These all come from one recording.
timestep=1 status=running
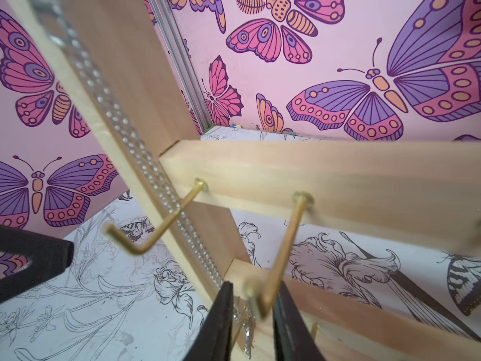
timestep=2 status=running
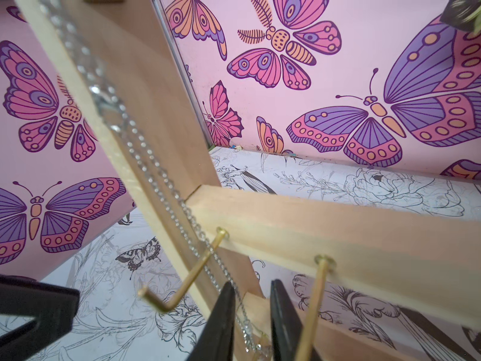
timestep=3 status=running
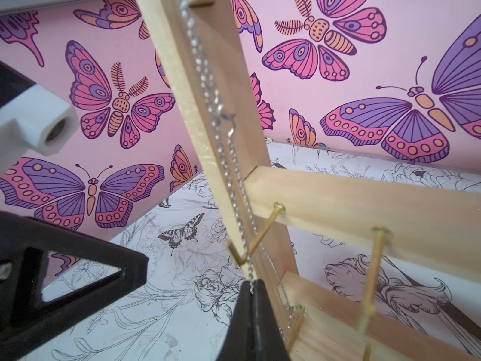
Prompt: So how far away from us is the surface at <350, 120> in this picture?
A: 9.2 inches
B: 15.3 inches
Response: B

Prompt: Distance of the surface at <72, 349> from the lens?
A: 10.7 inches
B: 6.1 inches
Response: A

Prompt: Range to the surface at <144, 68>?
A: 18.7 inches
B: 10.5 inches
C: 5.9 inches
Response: A

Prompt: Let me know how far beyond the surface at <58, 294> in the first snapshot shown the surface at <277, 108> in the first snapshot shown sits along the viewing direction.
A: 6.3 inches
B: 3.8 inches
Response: A

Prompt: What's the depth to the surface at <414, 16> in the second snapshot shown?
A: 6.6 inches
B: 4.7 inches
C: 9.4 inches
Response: C

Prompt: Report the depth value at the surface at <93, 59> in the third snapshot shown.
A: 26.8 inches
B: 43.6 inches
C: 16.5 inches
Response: C

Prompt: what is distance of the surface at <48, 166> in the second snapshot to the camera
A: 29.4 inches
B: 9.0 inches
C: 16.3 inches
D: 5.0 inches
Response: C

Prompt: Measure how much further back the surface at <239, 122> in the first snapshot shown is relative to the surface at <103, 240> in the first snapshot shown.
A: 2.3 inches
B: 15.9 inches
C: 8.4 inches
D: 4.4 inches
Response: C

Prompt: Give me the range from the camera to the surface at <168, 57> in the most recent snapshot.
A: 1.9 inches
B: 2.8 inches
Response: B

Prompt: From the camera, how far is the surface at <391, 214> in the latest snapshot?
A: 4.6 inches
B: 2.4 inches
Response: B

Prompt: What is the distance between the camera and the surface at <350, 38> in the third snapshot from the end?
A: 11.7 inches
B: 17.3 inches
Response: A

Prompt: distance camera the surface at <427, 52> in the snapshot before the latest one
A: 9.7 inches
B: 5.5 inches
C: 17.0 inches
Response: A

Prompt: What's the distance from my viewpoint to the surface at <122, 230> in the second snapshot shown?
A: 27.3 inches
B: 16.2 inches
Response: B

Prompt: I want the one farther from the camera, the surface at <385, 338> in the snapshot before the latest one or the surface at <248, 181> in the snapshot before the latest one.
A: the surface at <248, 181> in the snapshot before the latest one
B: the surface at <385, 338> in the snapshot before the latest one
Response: A

